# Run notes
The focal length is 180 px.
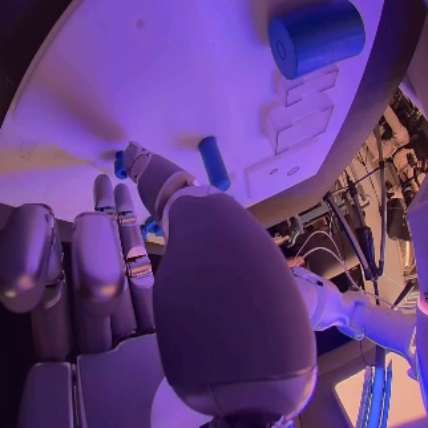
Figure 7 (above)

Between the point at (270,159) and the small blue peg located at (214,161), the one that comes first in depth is the small blue peg located at (214,161).
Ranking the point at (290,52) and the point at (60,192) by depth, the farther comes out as the point at (60,192).
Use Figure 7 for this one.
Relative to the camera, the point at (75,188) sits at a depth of 13.9 centimetres.
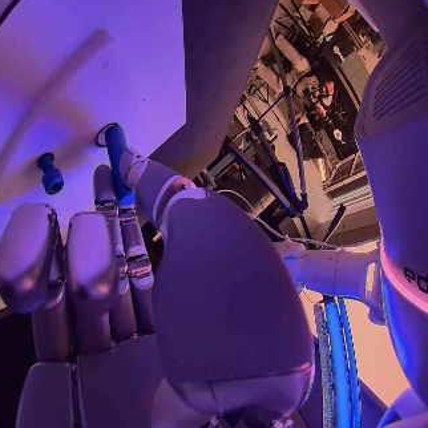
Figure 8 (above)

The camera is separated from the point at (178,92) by 16.7 centimetres.
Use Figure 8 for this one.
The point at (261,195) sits 154.8 centimetres from the camera.
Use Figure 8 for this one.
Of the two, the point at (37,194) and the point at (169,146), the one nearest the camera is the point at (37,194).
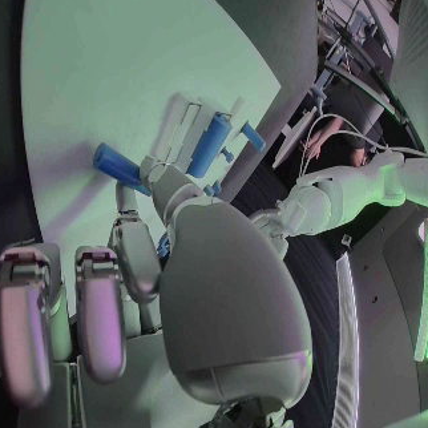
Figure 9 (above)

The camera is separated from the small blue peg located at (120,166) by 10.8 centimetres.
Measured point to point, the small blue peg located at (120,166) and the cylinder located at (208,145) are 9.5 centimetres apart.
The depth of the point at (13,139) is 4.8 centimetres.
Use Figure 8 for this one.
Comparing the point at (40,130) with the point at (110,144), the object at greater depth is the point at (110,144).
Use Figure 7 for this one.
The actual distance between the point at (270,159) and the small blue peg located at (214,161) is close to 12.8 centimetres.
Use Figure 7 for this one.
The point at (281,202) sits 48.3 centimetres from the camera.
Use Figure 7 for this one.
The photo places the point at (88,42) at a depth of 6.0 centimetres.
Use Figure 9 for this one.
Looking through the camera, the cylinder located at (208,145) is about 17.8 centimetres away.
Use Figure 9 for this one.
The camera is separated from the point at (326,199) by 36.8 centimetres.
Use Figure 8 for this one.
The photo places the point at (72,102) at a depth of 7.4 centimetres.
